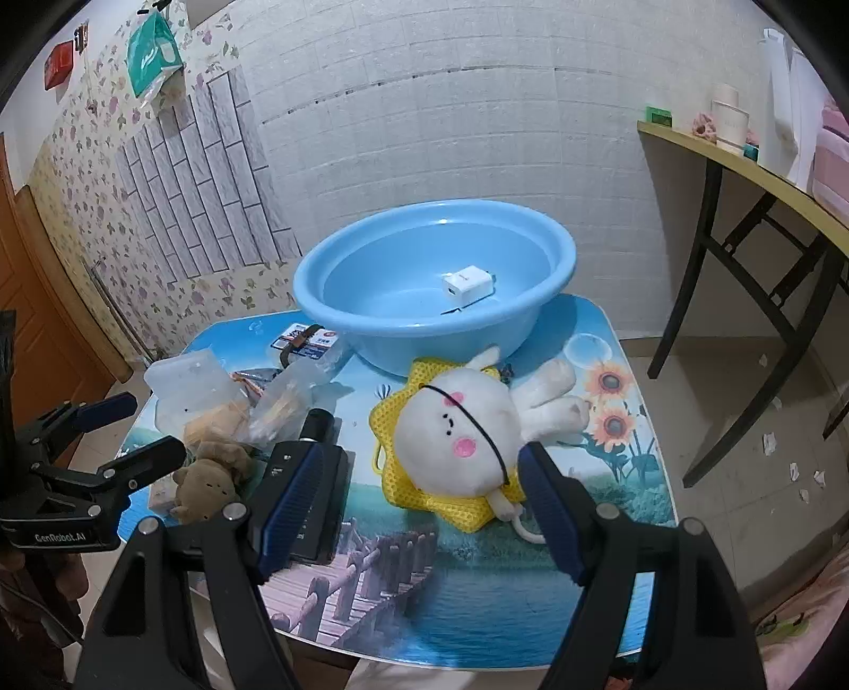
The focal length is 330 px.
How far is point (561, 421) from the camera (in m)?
0.17
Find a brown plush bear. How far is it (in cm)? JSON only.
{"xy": [207, 482], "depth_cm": 18.6}
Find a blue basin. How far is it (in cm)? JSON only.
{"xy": [370, 283], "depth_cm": 36.2}
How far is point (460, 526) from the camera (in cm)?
17.1
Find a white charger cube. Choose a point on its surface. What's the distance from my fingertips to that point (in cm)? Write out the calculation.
Where the fingertips would meet: pixel (423, 447), depth ≈ 12.9 cm
White charger cube: pixel (467, 286), depth ≈ 33.6 cm
Forward = object depth - fingertip depth = 33.6 - 12.9 = 20.7 cm
Right of the fingertips ≈ 4.8 cm
Down from the fingertips ≈ -11.2 cm
Distance = sqrt(forward^2 + right^2 + down^2) = sqrt(20.7^2 + 4.8^2 + (-11.2)^2) = 24.0 cm
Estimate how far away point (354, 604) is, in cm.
15.3
